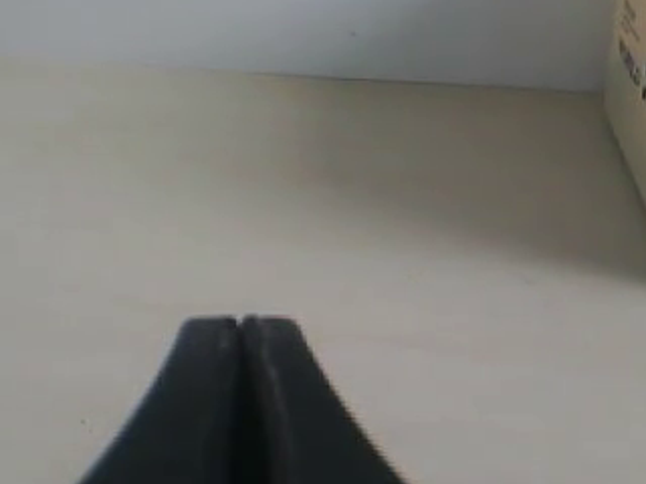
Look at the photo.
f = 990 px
what is distance of pixel (319,13) to the camera
[A] 0.330 metres
[B] 1.327 metres
[C] 0.662 metres
C
Estimate the camera's range to pixel (293,168).
[A] 0.928 metres
[B] 0.580 metres
B
Give an estimate of the distance between pixel (503,307) and pixel (293,168).
[A] 0.159 metres
[B] 0.281 metres
A
In the actual world, pixel (548,321) is how far from pixel (114,212)?
[A] 0.228 metres
[B] 0.119 metres
A
